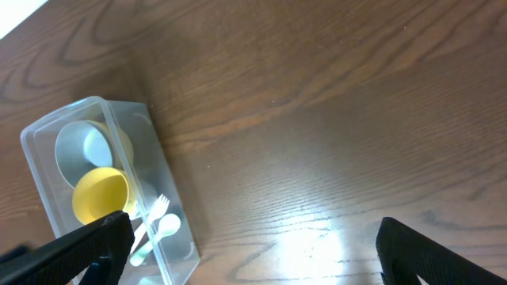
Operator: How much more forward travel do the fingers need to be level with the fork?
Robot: 24.1 cm
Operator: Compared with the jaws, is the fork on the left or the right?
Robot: left
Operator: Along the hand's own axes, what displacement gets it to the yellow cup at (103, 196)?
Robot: 21.0 cm left, 14.9 cm down, 22.1 cm forward
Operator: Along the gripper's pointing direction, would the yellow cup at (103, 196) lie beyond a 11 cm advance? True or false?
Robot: true
